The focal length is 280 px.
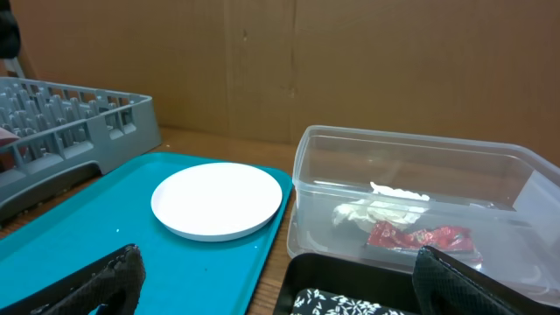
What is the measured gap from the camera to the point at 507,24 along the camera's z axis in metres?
0.453

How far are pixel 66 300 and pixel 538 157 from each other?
0.504 metres

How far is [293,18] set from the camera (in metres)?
0.537

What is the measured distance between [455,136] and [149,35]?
2.236 feet

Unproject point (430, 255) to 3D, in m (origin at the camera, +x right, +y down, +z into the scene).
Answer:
(0.046, 0.030, 0.086)

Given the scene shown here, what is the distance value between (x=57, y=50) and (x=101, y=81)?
140 millimetres

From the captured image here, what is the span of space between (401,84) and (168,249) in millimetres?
482

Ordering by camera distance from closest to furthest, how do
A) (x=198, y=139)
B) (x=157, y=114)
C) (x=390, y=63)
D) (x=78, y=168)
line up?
(x=78, y=168) < (x=390, y=63) < (x=198, y=139) < (x=157, y=114)

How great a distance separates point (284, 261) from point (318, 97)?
36.1 centimetres

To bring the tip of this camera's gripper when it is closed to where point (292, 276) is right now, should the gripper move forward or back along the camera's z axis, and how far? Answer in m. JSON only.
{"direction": "forward", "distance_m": 0.187}

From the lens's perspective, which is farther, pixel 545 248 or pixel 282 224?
pixel 282 224

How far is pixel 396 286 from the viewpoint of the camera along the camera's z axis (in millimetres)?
273

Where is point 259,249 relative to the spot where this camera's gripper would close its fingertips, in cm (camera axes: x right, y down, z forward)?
(-2.2, 7.9, 25.1)

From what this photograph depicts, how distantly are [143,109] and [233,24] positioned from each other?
25.0cm

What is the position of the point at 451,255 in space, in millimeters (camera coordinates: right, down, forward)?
(179, 102, 289)

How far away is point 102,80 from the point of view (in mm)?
729

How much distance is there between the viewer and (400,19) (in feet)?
1.607

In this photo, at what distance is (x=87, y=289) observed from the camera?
2.68 inches

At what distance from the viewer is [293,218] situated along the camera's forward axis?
0.394 metres

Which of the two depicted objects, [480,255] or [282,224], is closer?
[480,255]

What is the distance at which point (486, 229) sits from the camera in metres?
0.273

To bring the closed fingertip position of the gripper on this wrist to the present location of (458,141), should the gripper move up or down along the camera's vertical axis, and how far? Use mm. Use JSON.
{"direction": "up", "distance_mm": 57}

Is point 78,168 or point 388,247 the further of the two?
point 78,168

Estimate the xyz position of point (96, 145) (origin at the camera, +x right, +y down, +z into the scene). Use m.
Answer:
(-0.308, -0.018, 0.480)

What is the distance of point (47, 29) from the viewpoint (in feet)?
2.329

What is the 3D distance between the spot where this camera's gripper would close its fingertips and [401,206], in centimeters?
21.8

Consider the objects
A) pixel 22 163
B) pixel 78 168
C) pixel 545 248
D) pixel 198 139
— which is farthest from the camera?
pixel 198 139
